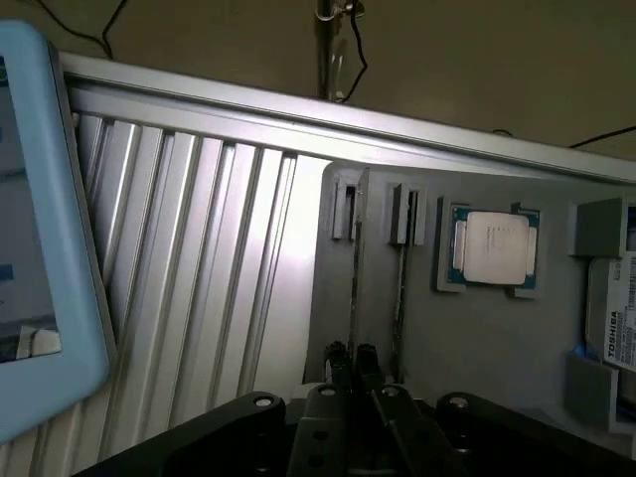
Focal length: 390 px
breadth of the square silver processor at x=495, y=242:
5 cm
the square silver processor at x=495, y=242 depth from viewpoint:
23 cm
